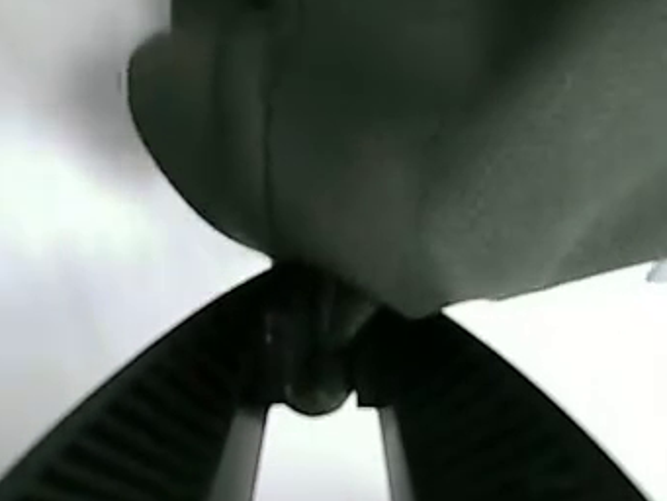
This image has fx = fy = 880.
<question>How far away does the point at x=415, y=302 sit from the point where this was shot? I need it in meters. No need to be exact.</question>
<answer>0.12 m</answer>
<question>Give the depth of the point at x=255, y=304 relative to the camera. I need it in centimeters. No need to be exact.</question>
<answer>12 cm</answer>
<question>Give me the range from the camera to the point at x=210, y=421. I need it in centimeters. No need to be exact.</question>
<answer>10 cm</answer>
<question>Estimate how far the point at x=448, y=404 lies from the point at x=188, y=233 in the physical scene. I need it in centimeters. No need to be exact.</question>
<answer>7 cm</answer>
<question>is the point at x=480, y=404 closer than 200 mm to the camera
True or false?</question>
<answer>True</answer>
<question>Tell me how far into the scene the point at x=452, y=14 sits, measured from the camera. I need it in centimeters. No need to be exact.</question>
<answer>13 cm</answer>
